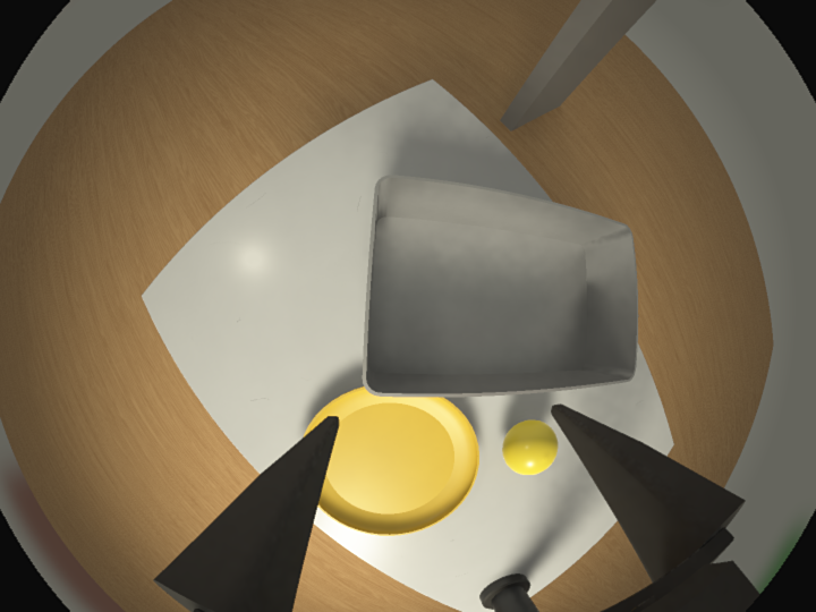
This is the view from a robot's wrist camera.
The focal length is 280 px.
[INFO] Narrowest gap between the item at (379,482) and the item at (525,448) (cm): 3
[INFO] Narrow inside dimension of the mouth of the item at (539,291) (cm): 17
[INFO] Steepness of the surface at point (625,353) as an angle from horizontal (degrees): 90
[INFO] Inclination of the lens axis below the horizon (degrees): 82
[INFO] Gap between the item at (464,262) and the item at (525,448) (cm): 5
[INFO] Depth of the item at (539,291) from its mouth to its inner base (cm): 9
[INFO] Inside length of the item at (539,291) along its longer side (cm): 28
